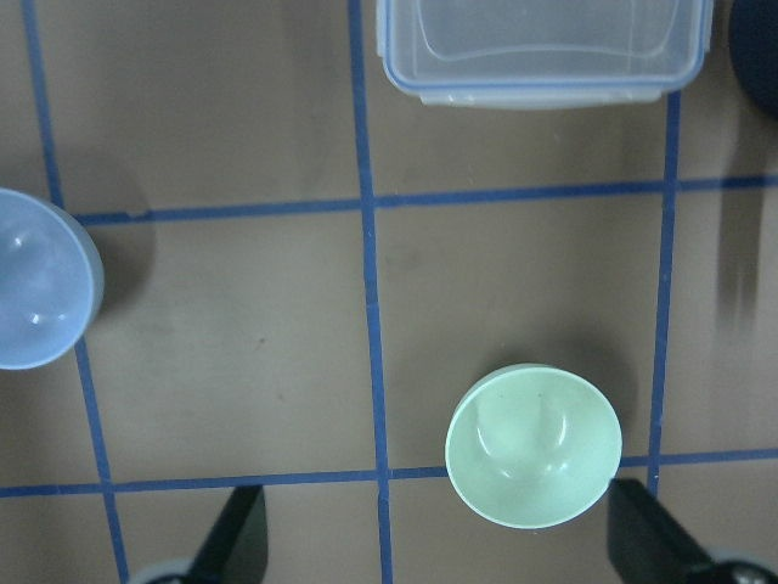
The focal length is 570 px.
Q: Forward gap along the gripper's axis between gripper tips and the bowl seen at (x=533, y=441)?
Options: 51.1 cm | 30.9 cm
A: 30.9 cm
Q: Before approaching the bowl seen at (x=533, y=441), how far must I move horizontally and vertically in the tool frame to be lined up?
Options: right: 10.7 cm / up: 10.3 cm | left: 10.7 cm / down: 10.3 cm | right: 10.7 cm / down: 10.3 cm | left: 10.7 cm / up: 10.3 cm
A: right: 10.7 cm / down: 10.3 cm
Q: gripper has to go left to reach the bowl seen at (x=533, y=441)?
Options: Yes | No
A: No
